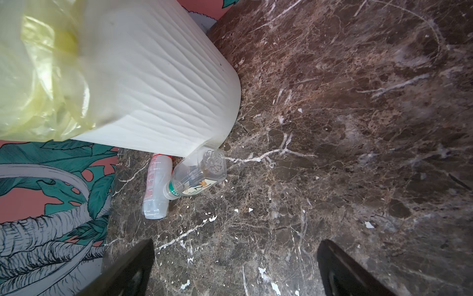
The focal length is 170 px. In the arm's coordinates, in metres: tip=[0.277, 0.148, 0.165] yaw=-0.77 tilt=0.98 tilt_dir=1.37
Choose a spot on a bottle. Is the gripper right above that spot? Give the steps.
Bottle: at (201, 171)
Spot straight below the gripper: (312, 227)
Gap right in the image ~ -0.146 m
Gap up in the image ~ 0.076 m
Image right, in the arm's axes = (cos(yaw), sin(yaw)) = (cos(-0.77), sin(-0.77)) = (0.718, -0.696)
Image up, in the arm's axes = (-sin(yaw), cos(yaw)) = (0.696, 0.718)
Move = gap right * image right + gap up * image up = -0.146 * (0.718, -0.696) + 0.076 * (0.696, 0.718) = (-0.052, 0.156) m
New position = tip + move = (0.277, 0.148) + (-0.052, 0.156) = (0.225, 0.304) m
Length of the move = sqrt((-0.052)**2 + 0.156**2) = 0.164 m
Lined up (within 0.02 m)? 0.164 >= 0.02, so no
